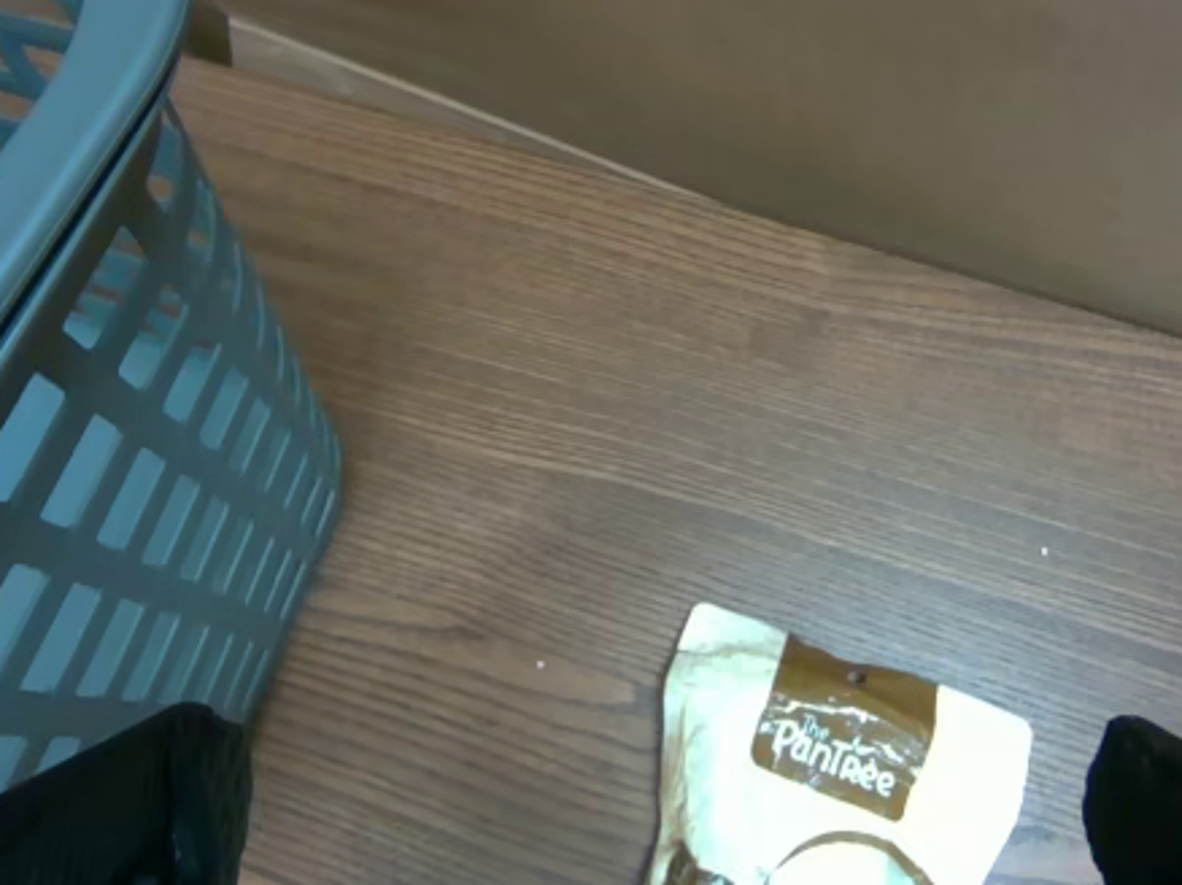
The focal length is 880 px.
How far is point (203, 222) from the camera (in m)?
0.219
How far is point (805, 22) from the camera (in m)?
0.374
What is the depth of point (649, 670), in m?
0.390
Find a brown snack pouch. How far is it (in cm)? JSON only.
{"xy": [846, 770], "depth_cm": 35.7}
